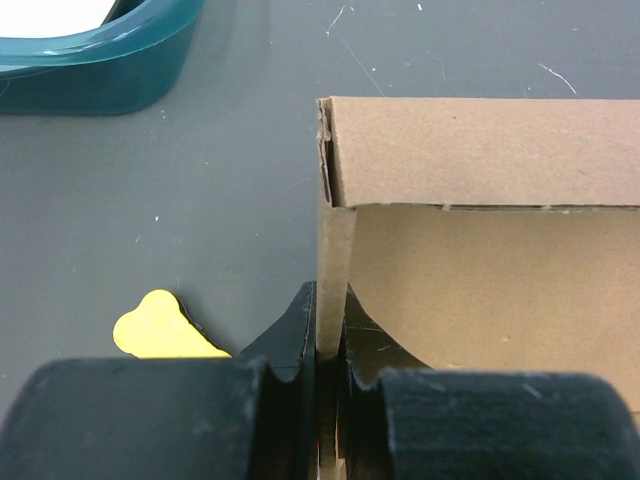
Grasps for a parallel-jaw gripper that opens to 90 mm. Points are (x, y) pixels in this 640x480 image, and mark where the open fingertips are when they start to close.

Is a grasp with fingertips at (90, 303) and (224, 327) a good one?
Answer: No

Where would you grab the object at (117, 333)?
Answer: [[169, 374], [181, 279]]

